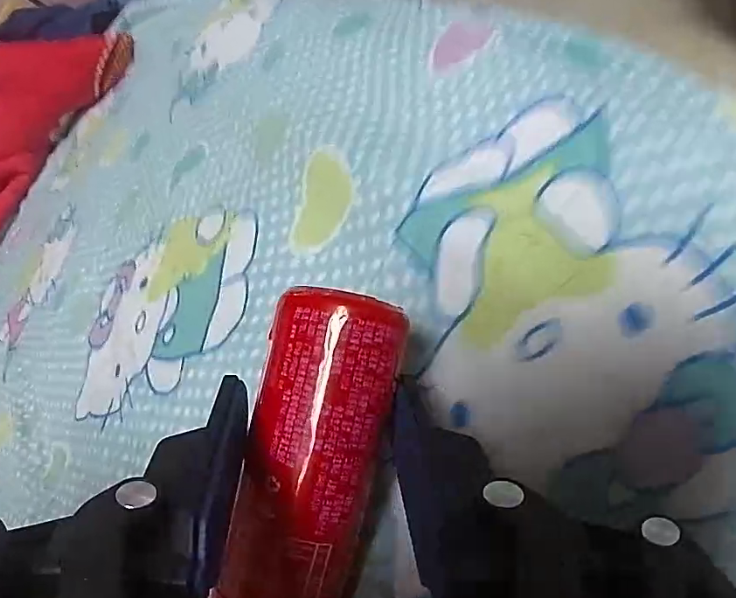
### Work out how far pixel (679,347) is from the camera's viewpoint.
9.7 centimetres

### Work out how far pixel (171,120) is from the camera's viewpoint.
29.6 centimetres

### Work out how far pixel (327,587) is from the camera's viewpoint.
10.5 centimetres

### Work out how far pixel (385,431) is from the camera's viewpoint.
11.4 centimetres

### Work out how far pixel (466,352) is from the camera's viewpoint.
12.7 centimetres

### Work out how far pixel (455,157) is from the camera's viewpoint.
15.1 centimetres

